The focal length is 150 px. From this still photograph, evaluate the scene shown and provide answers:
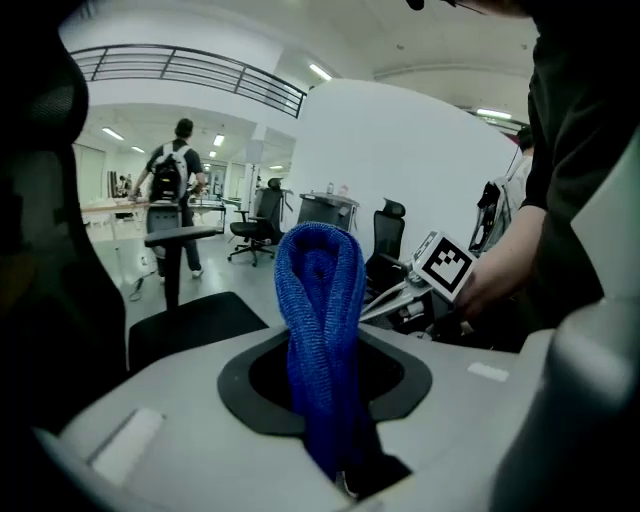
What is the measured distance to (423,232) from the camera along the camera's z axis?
4.752 feet

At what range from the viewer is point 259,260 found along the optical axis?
2.06 metres

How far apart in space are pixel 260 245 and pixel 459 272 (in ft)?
8.35

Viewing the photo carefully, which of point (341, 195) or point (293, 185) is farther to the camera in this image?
point (293, 185)

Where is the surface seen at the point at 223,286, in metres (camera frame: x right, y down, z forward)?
(-1.017, 0.362, 1.362)

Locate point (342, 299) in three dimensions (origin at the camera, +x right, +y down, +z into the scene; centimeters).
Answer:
(1.1, 2.7, 8.0)

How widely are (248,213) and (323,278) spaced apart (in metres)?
2.83

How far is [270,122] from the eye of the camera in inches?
96.53

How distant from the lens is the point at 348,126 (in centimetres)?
194.8

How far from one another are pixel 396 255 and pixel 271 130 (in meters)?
3.42

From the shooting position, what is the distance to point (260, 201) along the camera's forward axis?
220.3 centimetres

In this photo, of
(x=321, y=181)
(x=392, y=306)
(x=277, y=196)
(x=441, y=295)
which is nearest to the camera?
(x=441, y=295)

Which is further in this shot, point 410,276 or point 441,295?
point 410,276

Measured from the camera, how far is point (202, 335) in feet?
1.21

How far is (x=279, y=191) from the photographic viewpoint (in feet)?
6.45

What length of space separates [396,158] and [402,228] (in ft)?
2.85

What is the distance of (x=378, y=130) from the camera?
163.2 centimetres

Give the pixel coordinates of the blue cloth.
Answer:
[320, 330]
